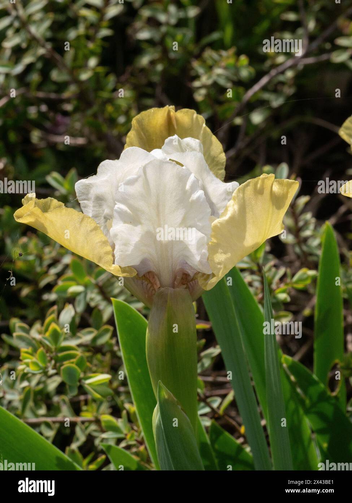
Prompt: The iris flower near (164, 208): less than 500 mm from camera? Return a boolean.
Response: True

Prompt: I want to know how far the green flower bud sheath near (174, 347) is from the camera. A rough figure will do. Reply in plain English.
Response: It's roughly 218 mm from the lens.

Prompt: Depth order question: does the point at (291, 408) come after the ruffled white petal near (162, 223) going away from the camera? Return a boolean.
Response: True

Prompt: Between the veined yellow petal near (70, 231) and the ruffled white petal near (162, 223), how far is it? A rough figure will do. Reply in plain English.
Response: The distance is about 26 mm.

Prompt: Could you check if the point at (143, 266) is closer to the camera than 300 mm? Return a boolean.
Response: True

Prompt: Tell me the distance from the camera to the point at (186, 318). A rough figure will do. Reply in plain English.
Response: Around 220 mm.

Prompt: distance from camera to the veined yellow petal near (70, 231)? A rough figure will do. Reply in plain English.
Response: The depth is 212 mm.

